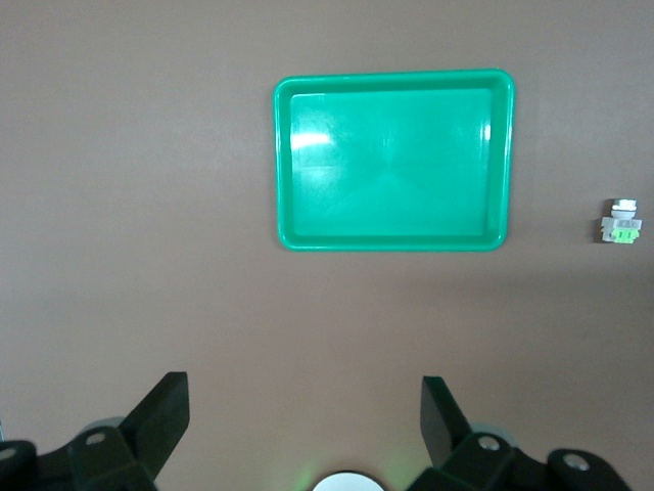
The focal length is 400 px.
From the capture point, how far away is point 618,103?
21.71 inches

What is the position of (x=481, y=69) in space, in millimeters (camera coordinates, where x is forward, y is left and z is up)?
(558, -215, 256)

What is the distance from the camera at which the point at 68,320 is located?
0.69 m

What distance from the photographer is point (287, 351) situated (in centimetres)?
66.3

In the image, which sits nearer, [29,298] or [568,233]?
[568,233]

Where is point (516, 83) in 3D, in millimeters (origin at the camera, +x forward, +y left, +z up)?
(557, -264, 236)

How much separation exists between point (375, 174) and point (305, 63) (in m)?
0.19

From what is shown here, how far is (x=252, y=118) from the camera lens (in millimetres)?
597

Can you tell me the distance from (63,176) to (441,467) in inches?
28.93

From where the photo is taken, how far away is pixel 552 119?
0.56 metres

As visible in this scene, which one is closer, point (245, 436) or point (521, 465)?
point (521, 465)

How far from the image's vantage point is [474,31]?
1.803 feet

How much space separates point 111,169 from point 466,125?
0.55 meters

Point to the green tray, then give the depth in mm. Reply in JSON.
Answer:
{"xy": [393, 159], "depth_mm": 590}

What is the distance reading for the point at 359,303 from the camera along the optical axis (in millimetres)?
636

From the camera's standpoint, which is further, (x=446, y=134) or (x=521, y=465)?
(x=446, y=134)

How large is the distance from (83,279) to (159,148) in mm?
265

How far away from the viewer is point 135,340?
2.242 ft
